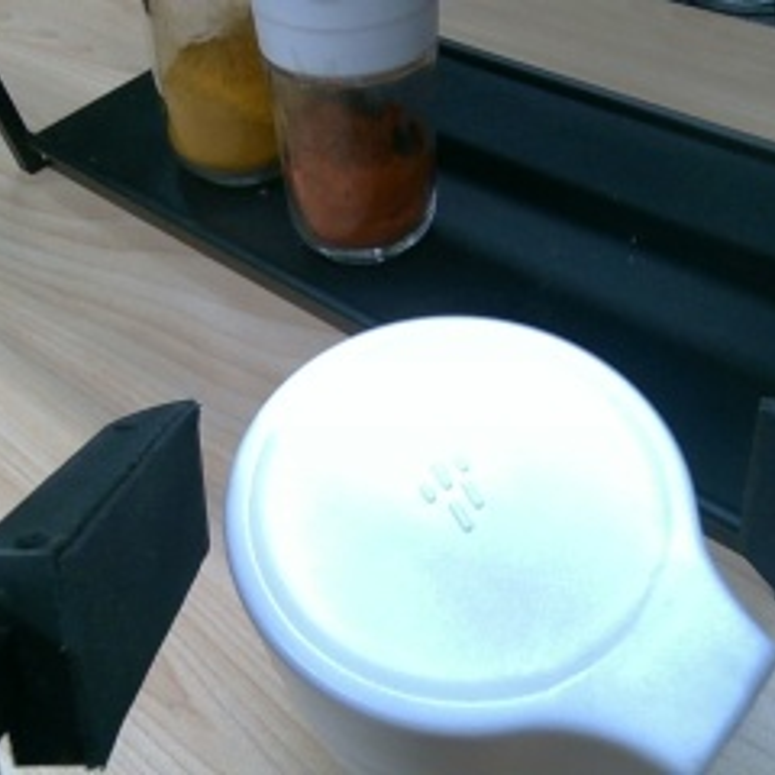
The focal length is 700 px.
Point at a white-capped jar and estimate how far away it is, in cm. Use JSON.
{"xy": [347, 50], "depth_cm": 20.9}
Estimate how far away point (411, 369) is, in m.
0.101
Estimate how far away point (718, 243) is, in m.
0.286
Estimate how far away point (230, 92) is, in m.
0.284
